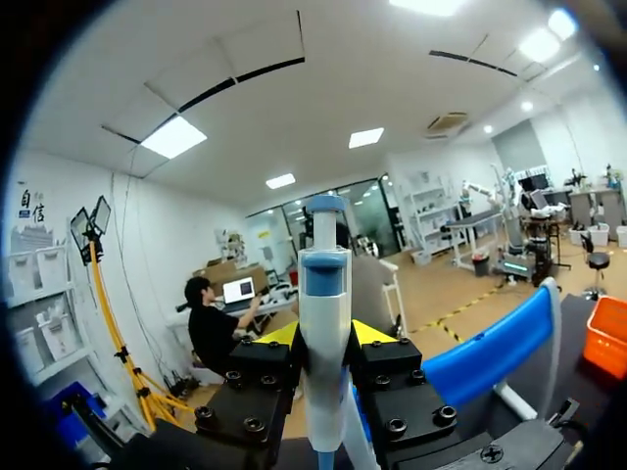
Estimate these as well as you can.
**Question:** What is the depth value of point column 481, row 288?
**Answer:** About 197.1 cm.

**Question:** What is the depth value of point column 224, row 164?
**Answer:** About 279.8 cm.

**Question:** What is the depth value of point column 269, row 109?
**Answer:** About 187.9 cm.

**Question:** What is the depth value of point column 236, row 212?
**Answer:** About 503.4 cm.

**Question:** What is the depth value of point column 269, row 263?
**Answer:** About 559.8 cm.

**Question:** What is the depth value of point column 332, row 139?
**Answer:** About 312.9 cm.

